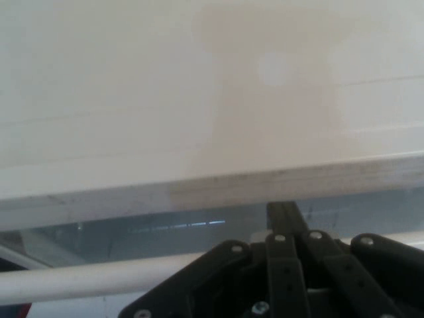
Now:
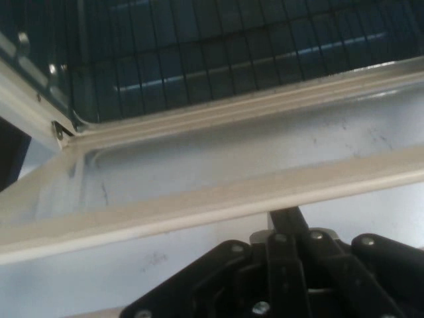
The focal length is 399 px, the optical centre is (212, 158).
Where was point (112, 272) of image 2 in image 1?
out of view
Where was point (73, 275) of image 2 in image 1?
out of view
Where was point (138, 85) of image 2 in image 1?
[148, 230]
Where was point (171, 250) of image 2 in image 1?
out of view
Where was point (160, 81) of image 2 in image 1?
[167, 227]
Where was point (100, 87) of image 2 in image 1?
[116, 229]
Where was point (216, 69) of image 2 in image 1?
[215, 224]
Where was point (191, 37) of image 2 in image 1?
hidden
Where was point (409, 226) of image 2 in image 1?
out of view
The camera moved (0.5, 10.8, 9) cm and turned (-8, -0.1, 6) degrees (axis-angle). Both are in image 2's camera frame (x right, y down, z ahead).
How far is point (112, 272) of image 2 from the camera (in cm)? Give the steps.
Same point in image 1: out of view, so can't triangulate
Estimated depth ≈ 39.2 cm
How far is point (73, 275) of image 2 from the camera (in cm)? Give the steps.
Same point in image 1: out of view, so can't triangulate
Estimated depth ≈ 39.6 cm
